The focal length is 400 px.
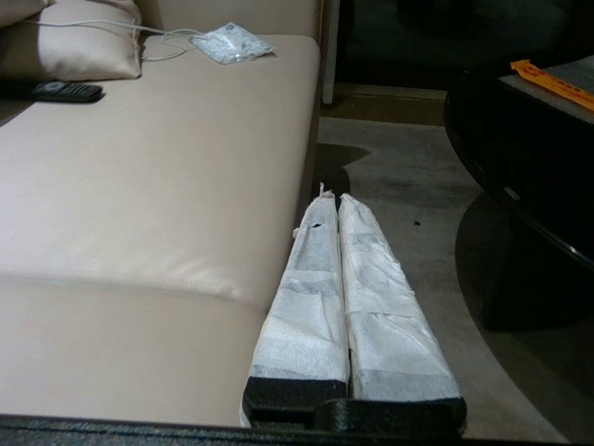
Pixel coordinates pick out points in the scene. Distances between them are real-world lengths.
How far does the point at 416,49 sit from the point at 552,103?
107.6 cm

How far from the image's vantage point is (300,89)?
0.750m

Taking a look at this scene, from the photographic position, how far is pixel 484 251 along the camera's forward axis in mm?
1054

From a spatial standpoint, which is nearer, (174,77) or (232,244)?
(232,244)

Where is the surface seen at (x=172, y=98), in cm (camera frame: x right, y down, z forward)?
(-21.7, -21.8, 70.3)

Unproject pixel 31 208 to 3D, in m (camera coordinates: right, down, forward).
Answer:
(-0.330, -0.018, 0.496)

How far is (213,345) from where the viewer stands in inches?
14.26

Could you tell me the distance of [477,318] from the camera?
89.7cm

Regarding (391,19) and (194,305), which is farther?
(391,19)

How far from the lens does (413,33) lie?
64.48 inches

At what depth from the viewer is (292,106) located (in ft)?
2.291

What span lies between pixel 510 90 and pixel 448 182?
0.523 m

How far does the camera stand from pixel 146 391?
323 mm

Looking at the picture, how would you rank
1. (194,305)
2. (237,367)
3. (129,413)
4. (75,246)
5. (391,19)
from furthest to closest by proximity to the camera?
(391,19) > (75,246) > (194,305) > (237,367) > (129,413)

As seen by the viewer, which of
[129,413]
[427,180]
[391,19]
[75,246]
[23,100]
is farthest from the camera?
[391,19]

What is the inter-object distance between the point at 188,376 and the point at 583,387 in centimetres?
81.9

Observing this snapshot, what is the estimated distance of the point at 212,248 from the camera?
449 mm

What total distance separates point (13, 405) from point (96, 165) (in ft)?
1.112

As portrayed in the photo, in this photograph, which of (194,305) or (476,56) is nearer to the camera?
(194,305)

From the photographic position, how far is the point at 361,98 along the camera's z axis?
5.665 feet

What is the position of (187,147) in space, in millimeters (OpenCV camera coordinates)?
(-160, -110, 589)

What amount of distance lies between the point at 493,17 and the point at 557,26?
25.5 centimetres

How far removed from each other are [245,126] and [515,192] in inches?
15.99
